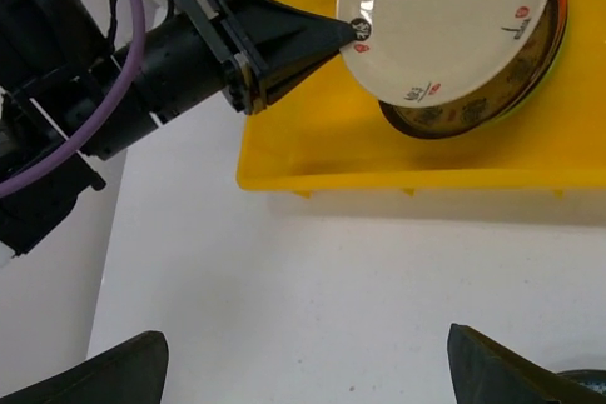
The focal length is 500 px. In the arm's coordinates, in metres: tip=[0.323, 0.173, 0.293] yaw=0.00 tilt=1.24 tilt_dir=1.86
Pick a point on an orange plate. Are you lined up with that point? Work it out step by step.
Orange plate: pixel (590, 128)
Where the gripper would land, going straight down: (559, 374)
Error right in the image: about 0.046 m
Error up in the image: about 0.171 m
Image right, in the arm's axes = (cos(yaw), sin(yaw)) = (cos(0.00), sin(0.00)) = (1.000, 0.000)
Image up, in the arm's axes = (-sin(yaw), cos(yaw)) = (0.000, 1.000)
Move = error right * image right + error up * image up = 0.046 * (1.000, 0.000) + 0.171 * (0.000, 1.000) = (0.046, 0.171) m
New position = tip + move = (0.323, 0.173) + (0.046, 0.171) = (0.369, 0.344) m
Distance to move = sqrt(0.046^2 + 0.171^2) = 0.177 m
Lined up (within 0.02 m)? 0.177 >= 0.02, so no
